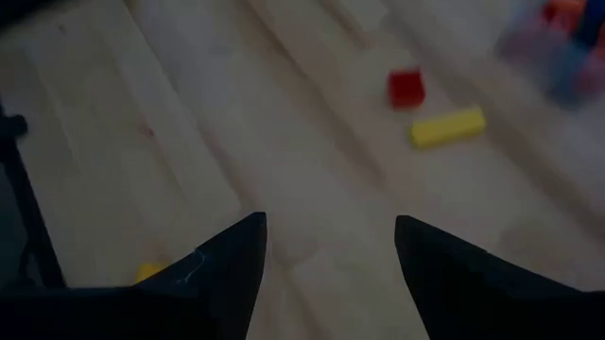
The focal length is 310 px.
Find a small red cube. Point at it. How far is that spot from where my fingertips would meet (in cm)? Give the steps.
Where the fingertips would meet: pixel (335, 224), depth ≈ 10.9 cm
Small red cube: pixel (406, 86), depth ≈ 31.7 cm
Forward = object depth - fingertip depth = 31.7 - 10.9 = 20.8 cm
Right of the fingertips ≈ 9.4 cm
Down from the fingertips ≈ -10.7 cm
Straight-line distance = √(forward² + right² + down²) = √(20.8² + 9.4² + (-10.7)²) = 25.2 cm
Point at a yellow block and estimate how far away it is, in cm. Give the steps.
Location: (436, 131)
Edges: (411, 138), (484, 119)
Apparent size = √((484 - 411)² + (138 - 119)²) = 75 px
True size ≈ 7.6 cm
Distance = focal length · true size / apparent size = 310 · 7.6 / 75 = 31.4 cm
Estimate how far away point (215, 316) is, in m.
0.062
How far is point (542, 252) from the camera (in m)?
0.281
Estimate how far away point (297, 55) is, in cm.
36.8
